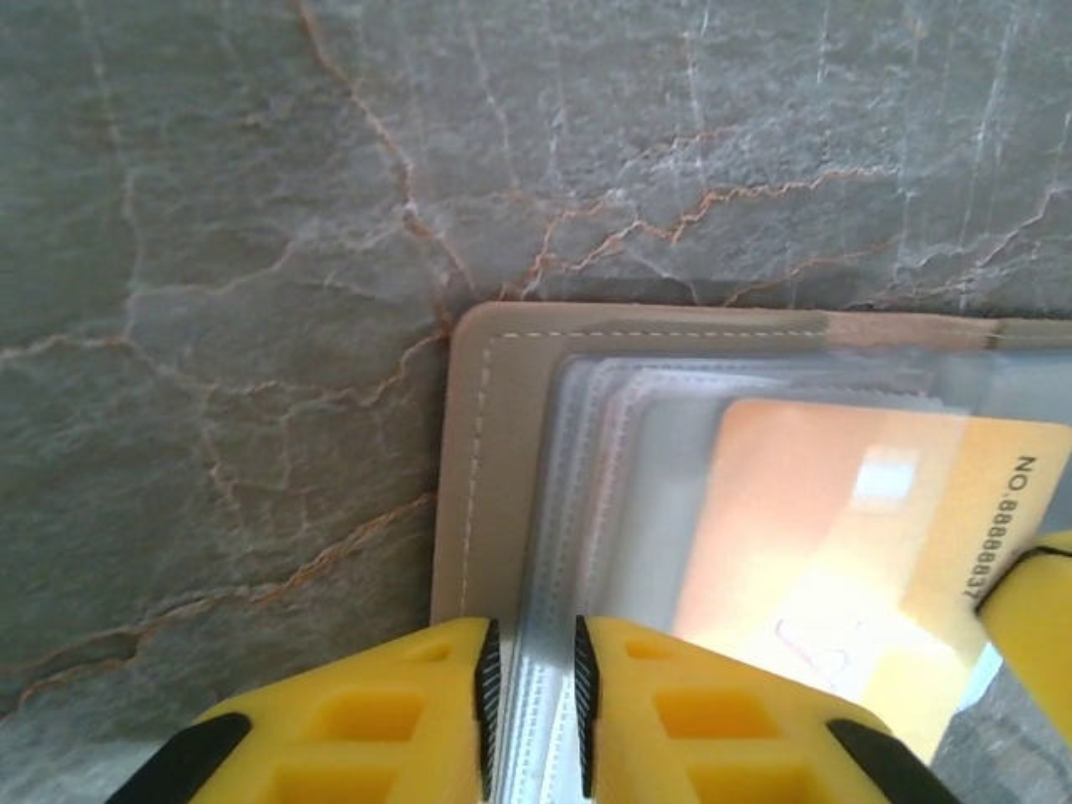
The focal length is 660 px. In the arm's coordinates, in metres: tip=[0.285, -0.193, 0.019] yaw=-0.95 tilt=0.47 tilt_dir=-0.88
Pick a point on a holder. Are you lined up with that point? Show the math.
Holder: at (474, 503)
Going straight down, the gripper lands at: (531, 640)
Gap right in the picture ~ -0.006 m
Gap up in the picture ~ 0.023 m
Picture right, in the arm's axes = (cos(yaw), sin(yaw)) = (cos(-0.95), sin(-0.95)) = (0.582, -0.813)
Picture up, in the arm's axes = (-sin(yaw), cos(yaw)) = (0.813, 0.582)
Move = gap right * picture right + gap up * picture up = -0.006 * (0.582, -0.813) + 0.023 * (0.813, 0.582) = (0.015, 0.018) m
New position = tip + move = (0.285, -0.193) + (0.015, 0.018) = (0.300, -0.175) m
Distance to move = sqrt(0.015**2 + 0.018**2) = 0.023 m
Lined up (within 0.02 m)? 0.023 >= 0.02, so no
